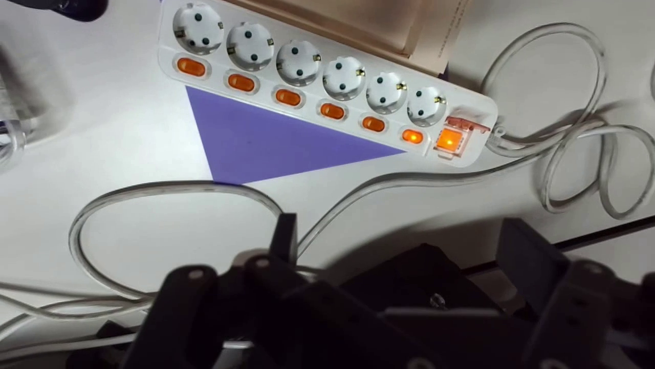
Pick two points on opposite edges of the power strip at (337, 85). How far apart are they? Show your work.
Real size ~ 31.0 cm
Edges: (160, 28), (489, 134)
Apparent size = sqrt((489 - 160)**2 + (134 - 28)**2) = 346 px
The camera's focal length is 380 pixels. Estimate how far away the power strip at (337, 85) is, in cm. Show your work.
Distance = focal length * real size / apparent size = 380 * 31.0 / 346 = 34.0 cm
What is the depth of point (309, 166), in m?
0.402
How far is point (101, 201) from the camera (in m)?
0.375
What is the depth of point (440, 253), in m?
0.442
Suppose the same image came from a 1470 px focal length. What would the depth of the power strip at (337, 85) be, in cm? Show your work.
Distance = focal length * real size / apparent size = 1470 * 31.0 / 346 = 131.7 cm
